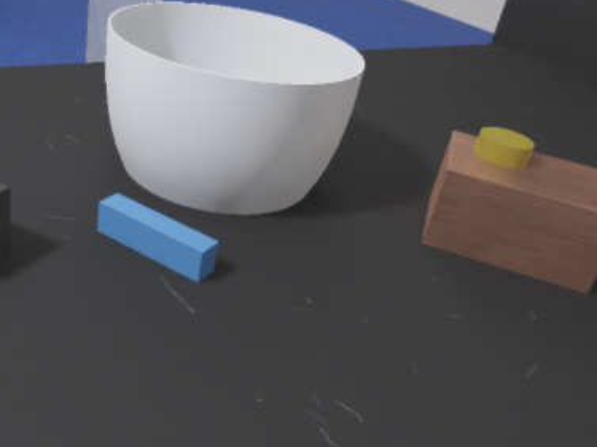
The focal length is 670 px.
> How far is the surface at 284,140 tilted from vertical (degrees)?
4
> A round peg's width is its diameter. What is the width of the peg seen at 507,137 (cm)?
3.9
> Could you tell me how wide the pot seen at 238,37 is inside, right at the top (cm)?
18.6
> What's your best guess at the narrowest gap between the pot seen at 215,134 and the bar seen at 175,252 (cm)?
4.0
